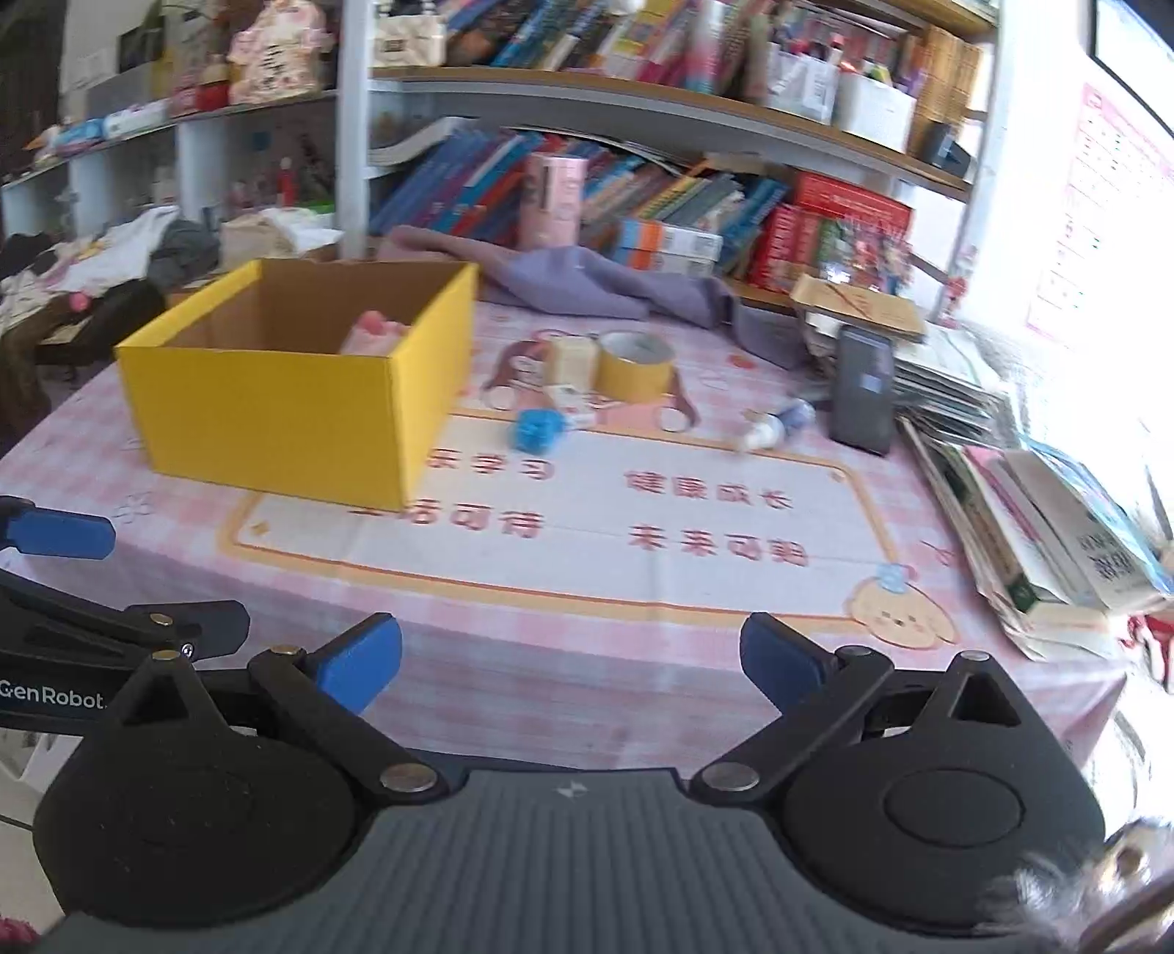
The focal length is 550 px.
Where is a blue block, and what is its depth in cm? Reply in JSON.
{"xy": [538, 430], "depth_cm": 43.8}
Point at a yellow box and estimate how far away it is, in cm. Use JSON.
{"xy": [294, 397], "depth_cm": 31.6}
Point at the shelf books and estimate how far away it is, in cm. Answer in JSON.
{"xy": [661, 199], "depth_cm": 74.1}
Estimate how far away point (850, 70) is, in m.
0.513
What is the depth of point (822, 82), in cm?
53.2
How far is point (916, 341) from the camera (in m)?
0.562
